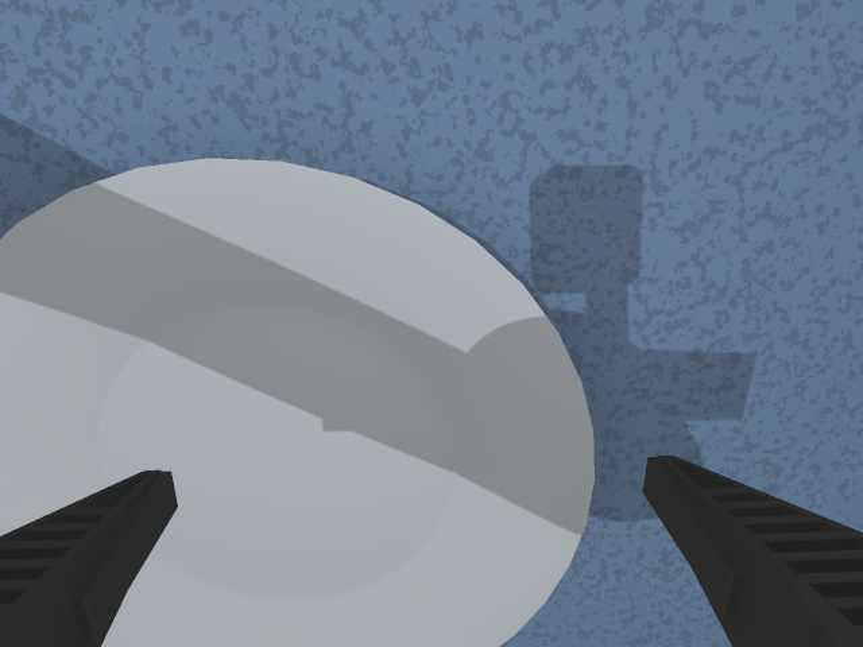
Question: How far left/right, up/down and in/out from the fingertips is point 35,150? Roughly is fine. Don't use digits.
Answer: left: thirteen centimetres, up: six centimetres, forward: twelve centimetres

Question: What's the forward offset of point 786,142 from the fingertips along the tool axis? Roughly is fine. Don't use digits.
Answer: eleven centimetres

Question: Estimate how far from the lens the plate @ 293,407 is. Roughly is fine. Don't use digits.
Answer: twenty-three centimetres

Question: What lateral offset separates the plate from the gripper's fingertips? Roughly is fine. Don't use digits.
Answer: left: five centimetres

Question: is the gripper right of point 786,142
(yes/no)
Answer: no

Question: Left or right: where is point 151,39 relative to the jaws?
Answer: left

